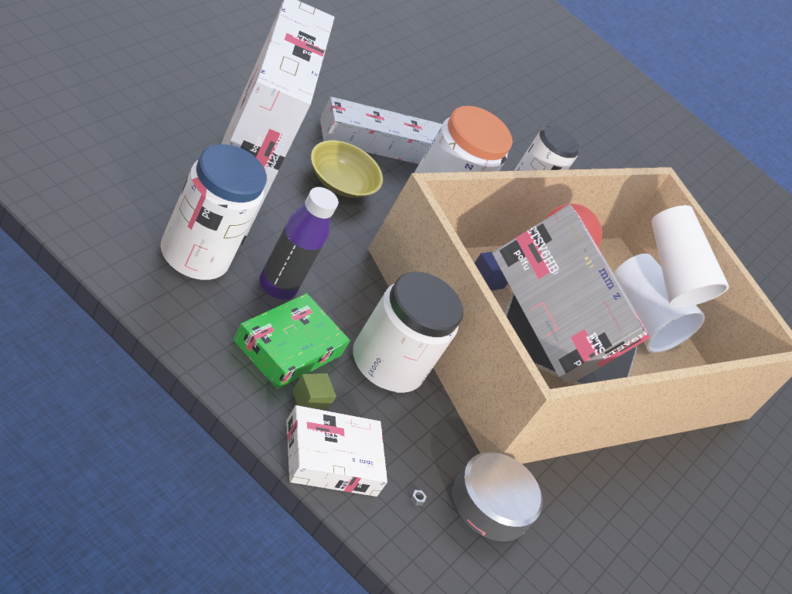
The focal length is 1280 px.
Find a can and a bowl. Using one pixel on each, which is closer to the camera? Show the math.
Can: at (497, 496), depth ≈ 122.3 cm
Bowl: at (346, 168), depth ≈ 151.1 cm
Compare the depths: 122.3 < 151.1
Closer to the camera: can
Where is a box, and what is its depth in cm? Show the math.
Pixel: (336, 451)
Edges: (288, 443), (385, 459)
Size in the image = √((385 - 288)² + (459 - 443)²) = 98 px
Actual size ≈ 9.3 cm
Depth = focal length · actual size / size in the image = 1280 · 9.3 / 98 = 121.5 cm
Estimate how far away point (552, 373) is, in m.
1.38
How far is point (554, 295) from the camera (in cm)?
133.5
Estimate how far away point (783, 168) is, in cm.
390.5
